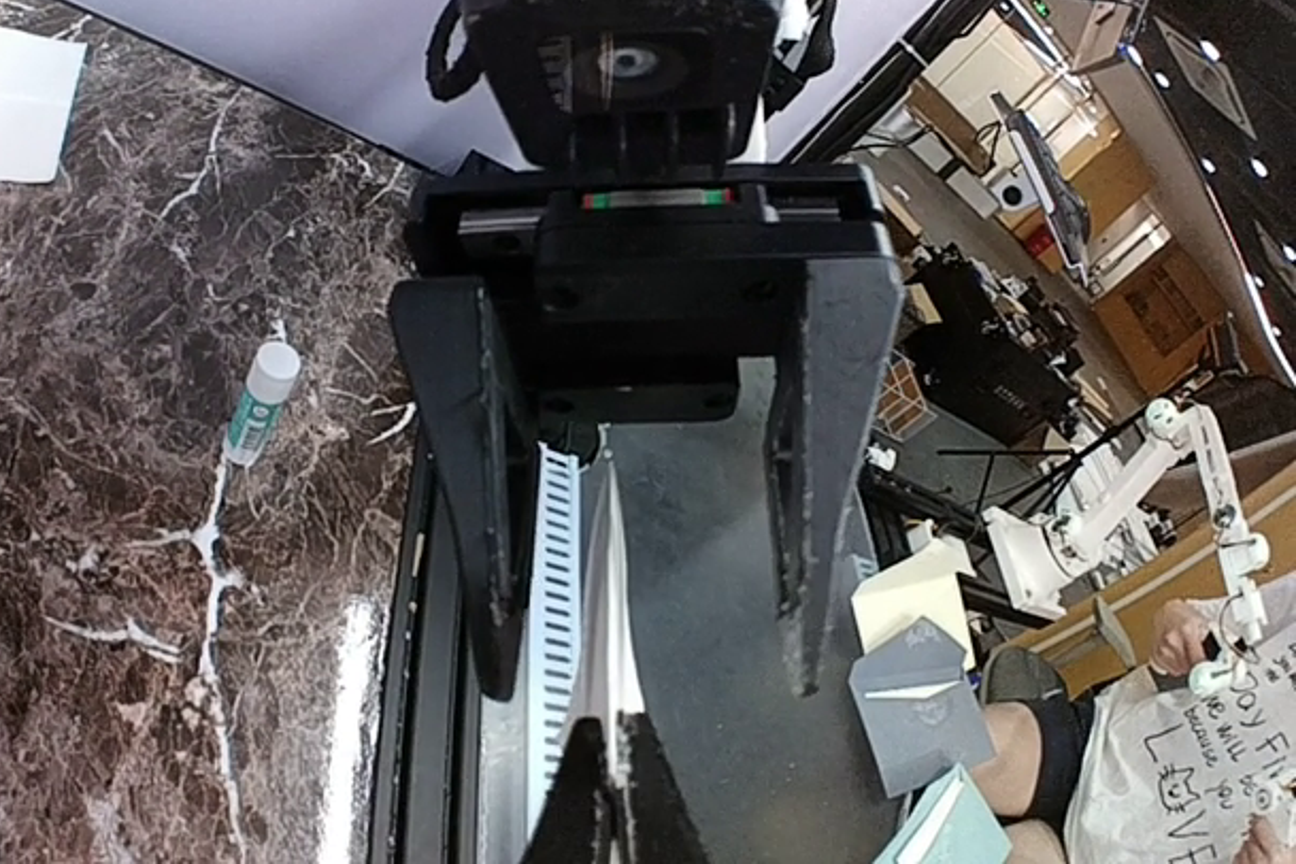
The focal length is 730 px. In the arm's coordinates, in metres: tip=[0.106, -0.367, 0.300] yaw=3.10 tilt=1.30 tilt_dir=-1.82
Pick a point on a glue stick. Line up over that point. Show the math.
Glue stick: pixel (277, 362)
Going straight down, the gripper lands at: (249, 853)
Gap right in the image: about -0.058 m, after correcting for the viewing angle (in raw pixels, the point is right of the landing spot)
Gap up in the image: about 0.212 m
Image right, in the arm's axes = (cos(yaw), sin(yaw)) = (cos(3.10), sin(3.10)) = (-0.999, 0.042)
Image up, in the arm's axes = (-sin(yaw), cos(yaw)) = (-0.042, -0.999)
Move = gap right * image right + gap up * image up = -0.058 * (-0.999, 0.042) + 0.212 * (-0.042, -0.999) = (0.049, -0.214) m
Target = tip + move = (0.106, -0.367) + (0.049, -0.214) = (0.155, -0.581) m
Length of the move = sqrt(0.049^2 + (-0.214)^2) = 0.220 m
Lined up already (within 0.02 m)? 0.220 >= 0.02, so no
